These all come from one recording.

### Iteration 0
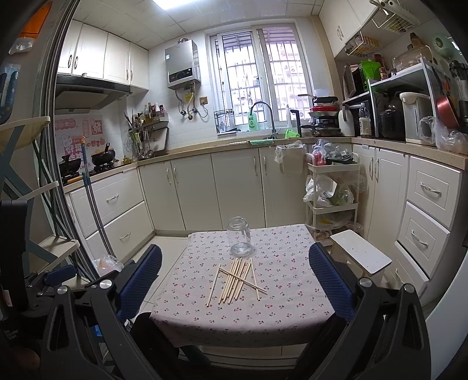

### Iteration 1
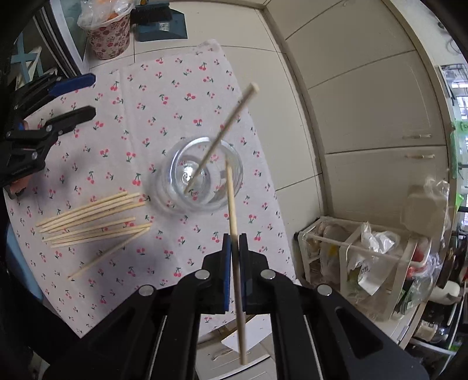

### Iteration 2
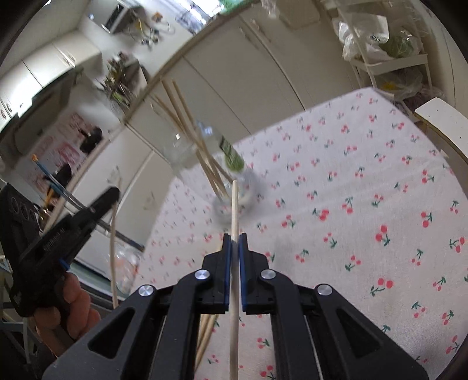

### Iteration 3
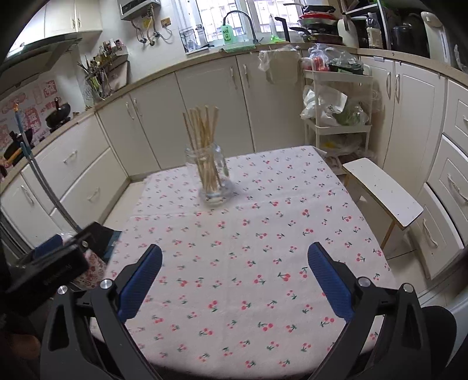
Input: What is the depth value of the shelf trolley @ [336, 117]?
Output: 75.8 cm
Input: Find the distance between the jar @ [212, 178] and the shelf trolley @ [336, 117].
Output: 77.7 cm
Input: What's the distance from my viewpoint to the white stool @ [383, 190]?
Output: 51.8 cm
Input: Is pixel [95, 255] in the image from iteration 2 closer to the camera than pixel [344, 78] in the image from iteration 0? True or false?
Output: True
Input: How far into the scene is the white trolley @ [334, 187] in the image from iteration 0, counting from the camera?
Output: 102.4 cm
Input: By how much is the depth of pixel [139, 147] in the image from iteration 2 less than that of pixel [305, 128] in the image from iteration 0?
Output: 43.0 cm
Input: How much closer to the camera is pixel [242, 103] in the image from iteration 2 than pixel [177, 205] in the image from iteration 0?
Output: 67.9 cm
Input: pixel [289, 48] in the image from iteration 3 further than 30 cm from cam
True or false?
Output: True
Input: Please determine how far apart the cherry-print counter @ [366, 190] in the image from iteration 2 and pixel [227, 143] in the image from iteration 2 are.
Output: 17.9 cm
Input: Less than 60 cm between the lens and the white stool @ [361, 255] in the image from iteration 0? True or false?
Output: False
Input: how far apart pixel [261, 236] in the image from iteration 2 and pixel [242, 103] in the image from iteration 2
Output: 93.7 cm
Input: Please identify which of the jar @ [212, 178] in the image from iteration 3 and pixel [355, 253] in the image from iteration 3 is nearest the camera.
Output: Pixel [355, 253] in the image from iteration 3
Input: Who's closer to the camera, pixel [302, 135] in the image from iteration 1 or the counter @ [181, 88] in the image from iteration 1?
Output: The counter @ [181, 88] in the image from iteration 1
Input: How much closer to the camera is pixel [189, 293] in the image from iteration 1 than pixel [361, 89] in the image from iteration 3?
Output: 60.5 cm
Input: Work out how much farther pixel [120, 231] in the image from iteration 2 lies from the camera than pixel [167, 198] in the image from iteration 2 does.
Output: 59.2 cm
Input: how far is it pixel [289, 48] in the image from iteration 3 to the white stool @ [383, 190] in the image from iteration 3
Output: 83.5 cm
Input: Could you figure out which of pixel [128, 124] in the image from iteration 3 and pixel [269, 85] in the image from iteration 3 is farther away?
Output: Pixel [128, 124] in the image from iteration 3
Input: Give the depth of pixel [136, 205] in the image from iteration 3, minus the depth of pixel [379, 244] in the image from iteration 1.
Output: -8.1 cm
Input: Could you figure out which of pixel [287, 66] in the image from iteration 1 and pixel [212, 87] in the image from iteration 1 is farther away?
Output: Pixel [287, 66] in the image from iteration 1
